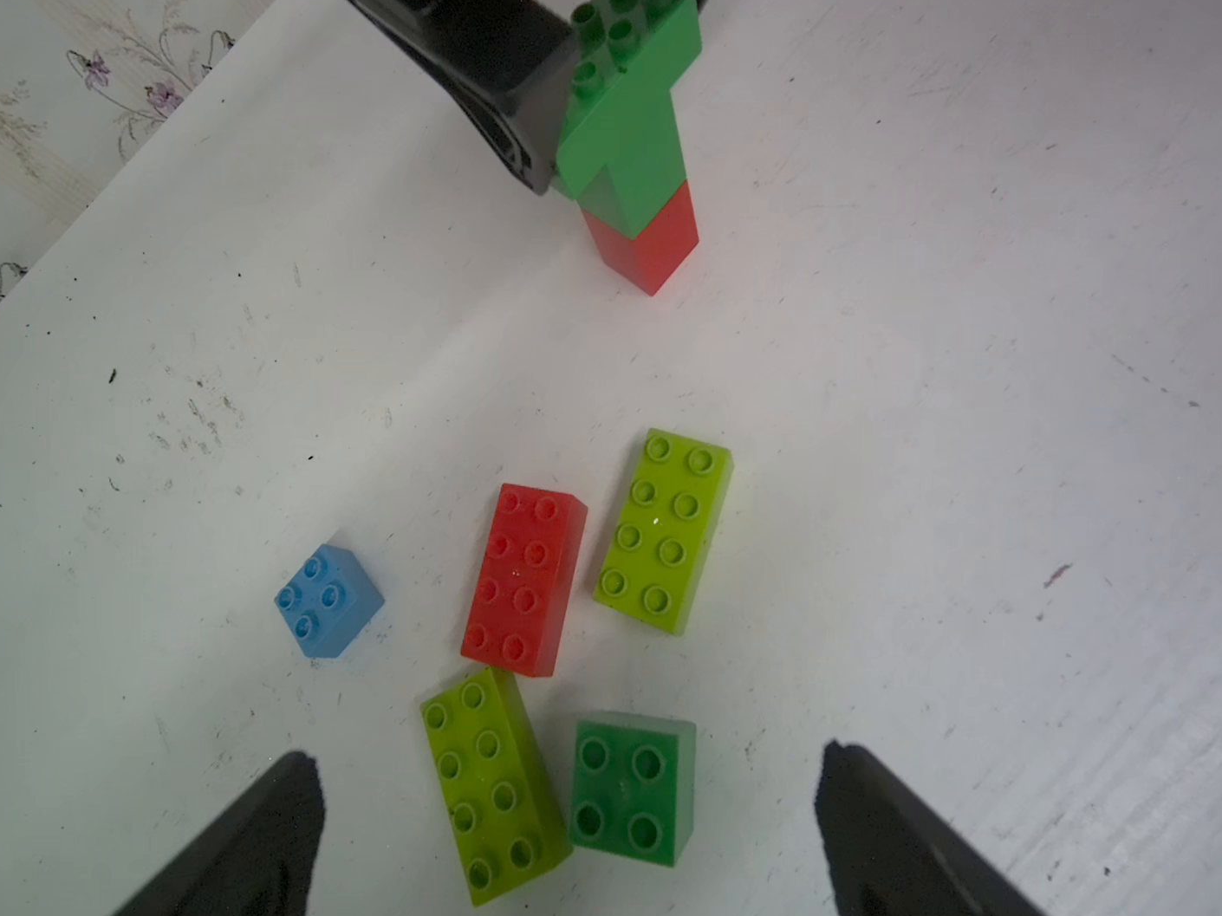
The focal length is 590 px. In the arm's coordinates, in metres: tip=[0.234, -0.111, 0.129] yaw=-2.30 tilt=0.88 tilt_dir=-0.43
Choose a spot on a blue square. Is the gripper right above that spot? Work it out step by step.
Blue square: at (328, 600)
Going straight down, the gripper lands at: (677, 736)
Error right in the picture ≈ -0.146 m
Error up in the picture ≈ 0.044 m
Picture right, in the arm's axes = (cos(yaw), sin(yaw)) = (cos(-2.30), sin(-2.30)) = (-0.666, -0.746)
Picture up, in the arm's axes = (-sin(yaw), cos(yaw)) = (0.746, -0.666)
Move = error right × picture right + error up × picture up = -0.146 × (-0.666, -0.746) + 0.044 × (0.746, -0.666) = (0.130, 0.080) m
Goal = tip + move = (0.234, -0.111) + (0.130, 0.080) = (0.364, -0.031) m
Length of the move = √(0.130² + 0.080²) = 0.153 m
Lined up (within 0.02 m)? 0.153 ≥ 0.02, so no
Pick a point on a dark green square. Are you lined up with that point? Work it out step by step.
Dark green square: at (632, 786)
Going straight down, the gripper lands at: (677, 736)
Error right in the picture ≈ -0.014 m
Error up in the picture ≈ -0.013 m
Picture right, in the arm's axes = (cos(yaw), sin(yaw)) = (cos(-2.30), sin(-2.30)) = (-0.666, -0.746)
Picture up, in the arm's axes = (-sin(yaw), cos(yaw)) = (0.746, -0.666)
Move = error right × picture right + error up × picture up = -0.014 × (-0.666, -0.746) + (-0.013) × (0.746, -0.666) = (0.000, 0.019) m
Goal = tip + move = (0.234, -0.111) + (0.000, 0.019) = (0.234, -0.092) m
Length of the move = √(0.000² + 0.019²) = 0.019 m
Lined up (within 0.02 m)? 0.019 < 0.02, so yes
